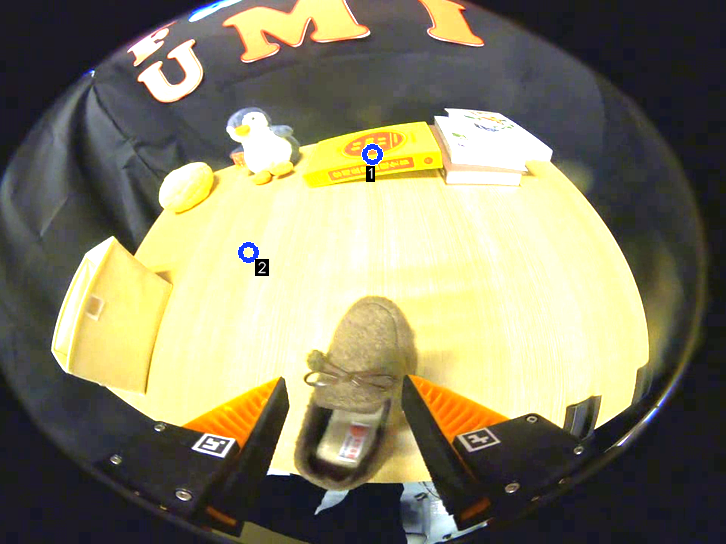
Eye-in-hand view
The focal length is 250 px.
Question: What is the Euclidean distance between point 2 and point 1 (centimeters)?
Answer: Around 29.4cm, point to point.

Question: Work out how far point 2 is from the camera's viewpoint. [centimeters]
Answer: Estimated at 38.0cm.

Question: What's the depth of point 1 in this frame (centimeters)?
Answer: Looks like 39.8cm.

